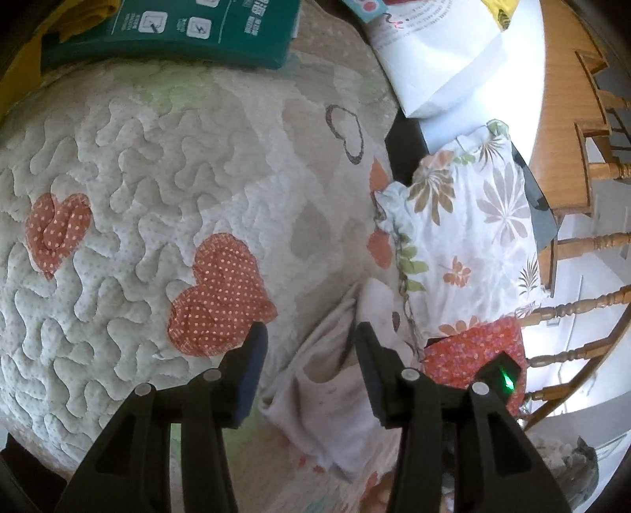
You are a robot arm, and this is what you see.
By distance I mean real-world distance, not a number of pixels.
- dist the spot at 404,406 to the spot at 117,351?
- About 14.8 cm.
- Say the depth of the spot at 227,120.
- About 16.6 cm.
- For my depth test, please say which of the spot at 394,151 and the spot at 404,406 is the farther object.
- The spot at 394,151.
